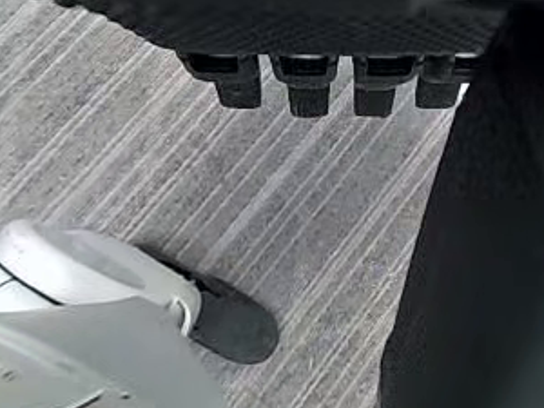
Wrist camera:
Please report the distance between the lens and point (173, 28). No need to be exact.
~80 mm
Which one is deeper in the image, point (285, 22) or point (265, 387)?
point (265, 387)
From the camera, how far is point (388, 135)? No need to be exact.
~651 mm
Need depth of point (345, 256) from the camera. No need to be exact.
~635 mm
camera to point (274, 292) distance pls
No need to be exact.
~622 mm
Give the depth of point (178, 198) relative to the camera. No need to be exact.
~617 mm
